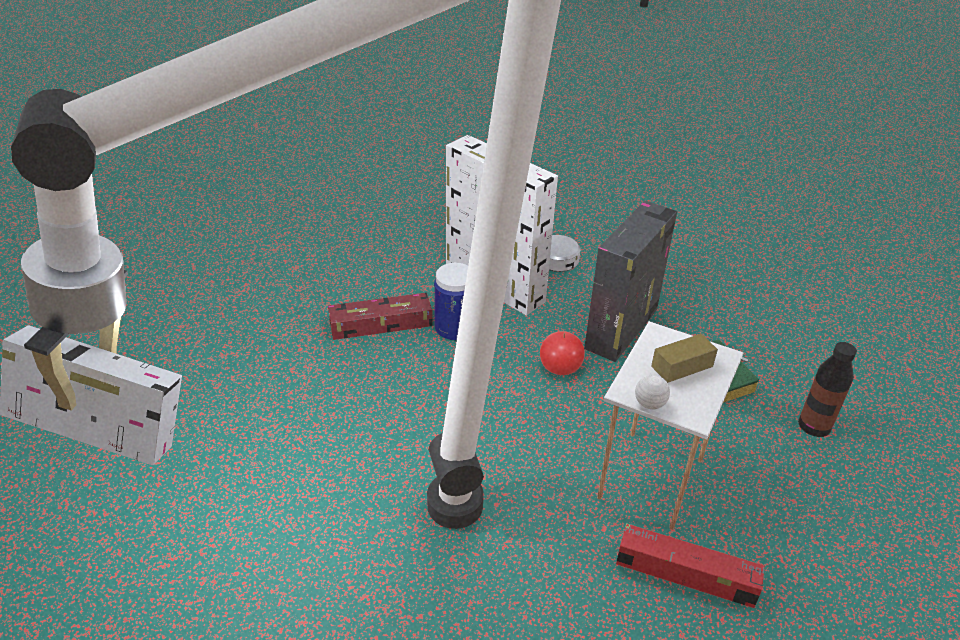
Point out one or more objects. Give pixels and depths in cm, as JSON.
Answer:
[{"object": "box", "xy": [684, 357], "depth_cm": 106.2}]

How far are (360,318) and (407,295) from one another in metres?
0.102

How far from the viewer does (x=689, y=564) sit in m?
1.059

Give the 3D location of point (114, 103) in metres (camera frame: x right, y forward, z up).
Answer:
(-0.293, 0.662, 0.173)

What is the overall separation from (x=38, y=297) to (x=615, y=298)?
33.82 inches

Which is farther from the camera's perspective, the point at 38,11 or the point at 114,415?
the point at 38,11

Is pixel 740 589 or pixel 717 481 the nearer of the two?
pixel 740 589

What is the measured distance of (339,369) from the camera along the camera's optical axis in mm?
1385

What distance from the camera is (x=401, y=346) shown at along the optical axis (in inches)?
56.47

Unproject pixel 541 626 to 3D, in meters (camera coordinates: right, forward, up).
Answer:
(0.077, 1.033, -0.383)

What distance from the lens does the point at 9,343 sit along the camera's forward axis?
2.769ft

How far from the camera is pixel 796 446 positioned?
1.278m

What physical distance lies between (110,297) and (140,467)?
530 millimetres

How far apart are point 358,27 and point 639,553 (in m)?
0.739

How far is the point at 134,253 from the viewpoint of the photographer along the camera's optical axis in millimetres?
1627

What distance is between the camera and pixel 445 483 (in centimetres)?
108.0

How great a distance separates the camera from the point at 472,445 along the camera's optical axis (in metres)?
1.067

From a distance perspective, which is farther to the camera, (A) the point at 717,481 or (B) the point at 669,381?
(A) the point at 717,481
